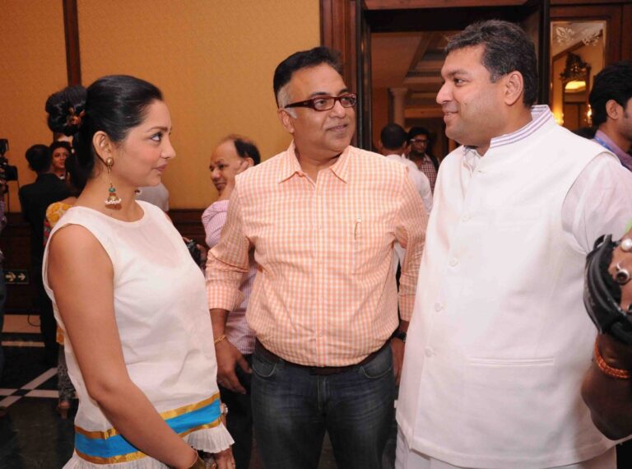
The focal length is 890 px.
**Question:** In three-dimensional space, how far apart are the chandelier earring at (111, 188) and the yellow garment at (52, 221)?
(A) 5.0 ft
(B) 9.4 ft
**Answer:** (A) 5.0 ft

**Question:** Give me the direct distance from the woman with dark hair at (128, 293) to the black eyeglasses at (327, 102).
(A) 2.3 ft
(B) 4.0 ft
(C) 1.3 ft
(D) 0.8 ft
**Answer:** (A) 2.3 ft

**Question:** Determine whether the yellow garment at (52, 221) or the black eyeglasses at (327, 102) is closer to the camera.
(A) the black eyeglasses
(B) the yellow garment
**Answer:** (A) the black eyeglasses

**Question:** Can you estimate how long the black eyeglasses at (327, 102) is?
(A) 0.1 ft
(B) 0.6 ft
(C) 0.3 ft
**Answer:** (B) 0.6 ft

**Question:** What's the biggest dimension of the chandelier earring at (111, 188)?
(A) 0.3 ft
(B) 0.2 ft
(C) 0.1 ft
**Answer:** (A) 0.3 ft

